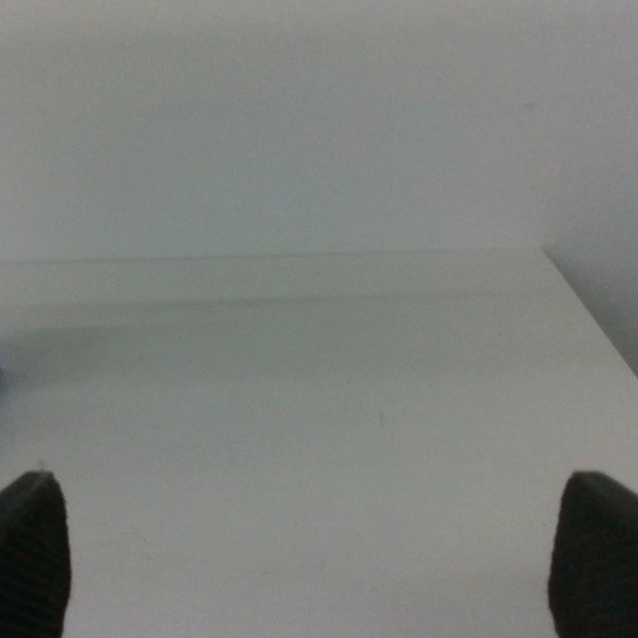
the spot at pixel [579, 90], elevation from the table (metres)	0.12
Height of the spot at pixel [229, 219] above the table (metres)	0.03
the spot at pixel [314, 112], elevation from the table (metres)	0.11
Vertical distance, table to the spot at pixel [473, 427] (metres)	0.00
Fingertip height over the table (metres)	0.17
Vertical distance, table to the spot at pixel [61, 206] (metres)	0.05
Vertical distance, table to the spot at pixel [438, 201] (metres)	0.04
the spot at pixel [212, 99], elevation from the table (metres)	0.13
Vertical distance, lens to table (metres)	0.26
